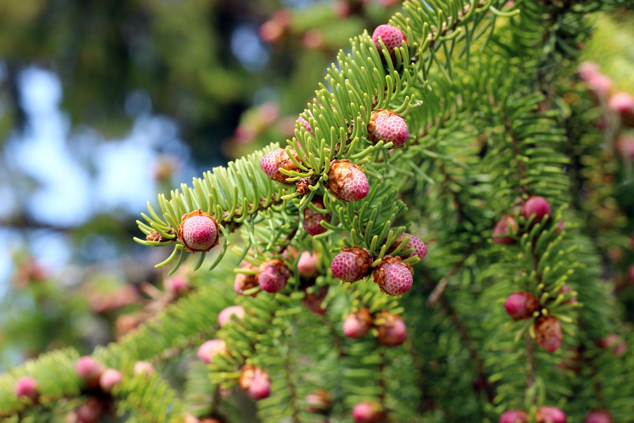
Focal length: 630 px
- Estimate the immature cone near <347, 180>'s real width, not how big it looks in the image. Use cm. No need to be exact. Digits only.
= 1
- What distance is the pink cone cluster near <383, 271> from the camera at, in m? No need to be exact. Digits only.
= 0.20
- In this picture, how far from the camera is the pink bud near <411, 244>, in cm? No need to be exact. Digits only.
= 22
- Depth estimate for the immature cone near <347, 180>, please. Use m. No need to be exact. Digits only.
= 0.19
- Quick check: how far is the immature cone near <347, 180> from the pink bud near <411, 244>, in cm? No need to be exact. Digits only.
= 4
